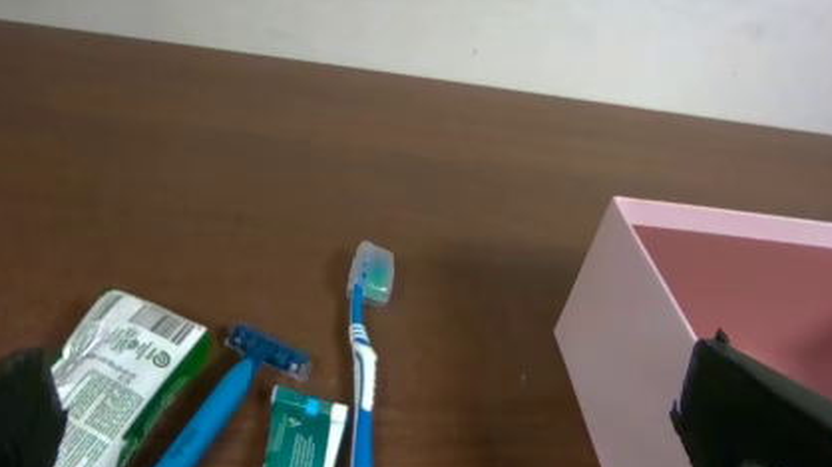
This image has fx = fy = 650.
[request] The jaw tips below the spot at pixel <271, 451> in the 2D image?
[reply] No.
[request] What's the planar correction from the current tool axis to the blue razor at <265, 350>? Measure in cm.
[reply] To center the blue razor at <265, 350> on the tool axis, the gripper moves 5.1 cm to the left and 14.3 cm down.
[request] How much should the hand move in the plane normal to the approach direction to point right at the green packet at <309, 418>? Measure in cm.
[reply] The in-plane displacement from the gripper axis to the green packet at <309, 418> amounts to 2.8 cm to the left and 15.0 cm down.
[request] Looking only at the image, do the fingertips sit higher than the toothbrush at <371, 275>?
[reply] No.
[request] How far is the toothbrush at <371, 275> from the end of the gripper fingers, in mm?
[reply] The fingertips are 260 mm from the toothbrush at <371, 275>.
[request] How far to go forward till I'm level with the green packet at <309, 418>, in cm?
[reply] That'd be 12.4 cm.
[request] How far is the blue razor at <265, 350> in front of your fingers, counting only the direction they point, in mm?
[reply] Roughly 157 mm ahead of the tips.
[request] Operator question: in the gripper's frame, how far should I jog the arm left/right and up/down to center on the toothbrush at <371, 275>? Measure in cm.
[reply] The alignment correction needed for the toothbrush at <371, 275> in the gripper's own frame is 0.3 cm to the left and 14.4 cm down.
